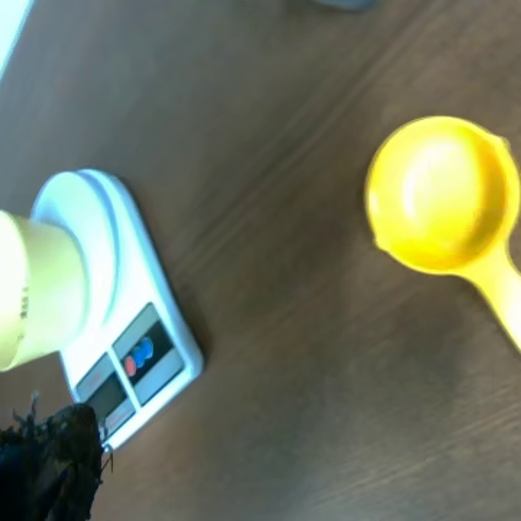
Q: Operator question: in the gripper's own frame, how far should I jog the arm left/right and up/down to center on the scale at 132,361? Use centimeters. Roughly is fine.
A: Left by 15 cm and down by 14 cm
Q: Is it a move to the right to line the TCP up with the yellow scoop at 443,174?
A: Yes
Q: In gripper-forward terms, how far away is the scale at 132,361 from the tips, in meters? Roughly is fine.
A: 0.22 m
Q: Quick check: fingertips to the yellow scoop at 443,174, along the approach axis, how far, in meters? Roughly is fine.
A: 0.14 m
